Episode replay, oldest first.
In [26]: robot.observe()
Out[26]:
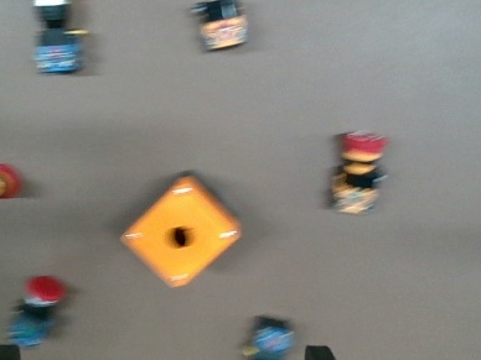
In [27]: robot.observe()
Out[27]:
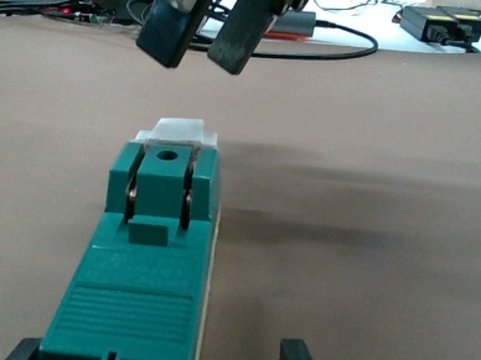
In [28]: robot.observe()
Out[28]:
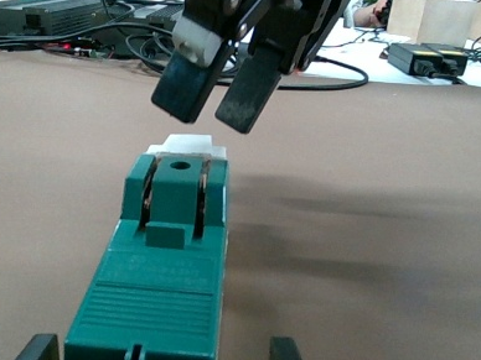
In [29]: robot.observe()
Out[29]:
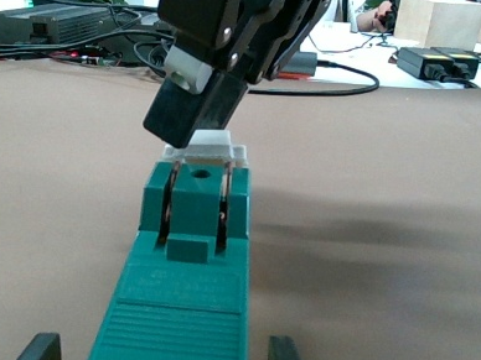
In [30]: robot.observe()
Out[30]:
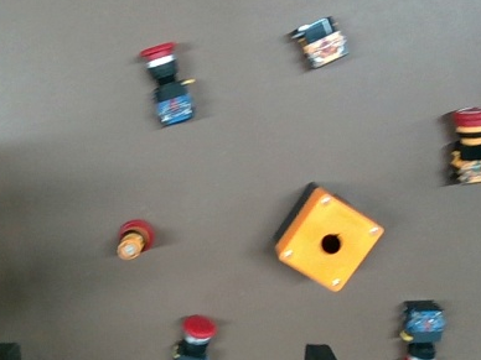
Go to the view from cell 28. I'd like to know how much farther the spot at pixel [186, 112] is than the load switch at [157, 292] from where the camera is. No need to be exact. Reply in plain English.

by 0.06 m

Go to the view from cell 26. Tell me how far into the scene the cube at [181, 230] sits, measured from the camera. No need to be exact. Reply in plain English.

Close to 0.45 m.

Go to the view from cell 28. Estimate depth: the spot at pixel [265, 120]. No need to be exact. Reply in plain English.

That's 0.44 m.

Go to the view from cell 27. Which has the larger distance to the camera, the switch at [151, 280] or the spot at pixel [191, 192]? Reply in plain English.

The spot at pixel [191, 192] is further away.

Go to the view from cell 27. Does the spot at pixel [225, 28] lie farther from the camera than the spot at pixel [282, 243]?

yep

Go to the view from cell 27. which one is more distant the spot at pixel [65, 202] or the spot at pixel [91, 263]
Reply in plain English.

It would be the spot at pixel [65, 202].

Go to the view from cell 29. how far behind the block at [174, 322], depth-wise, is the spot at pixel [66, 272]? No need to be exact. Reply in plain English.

That's about 0.07 m.

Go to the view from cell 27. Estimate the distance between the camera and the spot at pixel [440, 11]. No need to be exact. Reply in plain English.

Approximately 0.75 m.

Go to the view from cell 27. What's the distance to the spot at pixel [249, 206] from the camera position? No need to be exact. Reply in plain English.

It's 0.26 m away.

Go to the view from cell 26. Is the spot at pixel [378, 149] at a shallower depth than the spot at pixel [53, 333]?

yep

